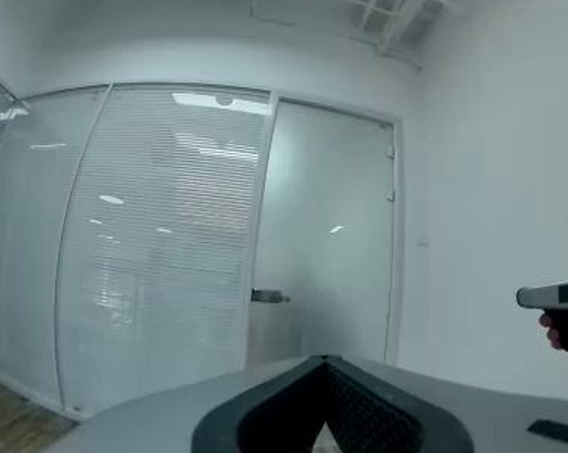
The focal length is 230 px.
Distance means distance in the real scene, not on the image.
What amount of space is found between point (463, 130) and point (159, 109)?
237.6 cm

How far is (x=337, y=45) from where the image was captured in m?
2.18

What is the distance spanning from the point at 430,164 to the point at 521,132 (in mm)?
882

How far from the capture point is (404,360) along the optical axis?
1.36 meters

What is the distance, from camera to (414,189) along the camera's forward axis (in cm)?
178.8

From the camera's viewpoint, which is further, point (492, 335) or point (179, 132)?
point (179, 132)

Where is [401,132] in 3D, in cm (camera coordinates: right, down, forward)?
(108.8, -91.9, 194.8)

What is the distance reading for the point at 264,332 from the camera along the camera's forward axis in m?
1.32

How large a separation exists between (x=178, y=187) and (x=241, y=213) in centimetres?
43.8

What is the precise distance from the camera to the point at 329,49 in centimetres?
212.4

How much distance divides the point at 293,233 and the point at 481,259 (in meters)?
1.27

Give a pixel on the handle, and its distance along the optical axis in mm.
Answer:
[270, 297], 1370 mm

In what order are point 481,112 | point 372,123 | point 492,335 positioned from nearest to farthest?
point 492,335 → point 481,112 → point 372,123

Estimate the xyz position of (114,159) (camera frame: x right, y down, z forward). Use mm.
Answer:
(-1157, -462, 1413)

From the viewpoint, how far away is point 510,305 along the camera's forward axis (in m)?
0.88

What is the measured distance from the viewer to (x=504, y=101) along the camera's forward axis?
1.12m

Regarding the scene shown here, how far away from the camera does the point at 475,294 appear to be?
1139 mm

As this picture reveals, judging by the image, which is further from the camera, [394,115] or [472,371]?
[394,115]
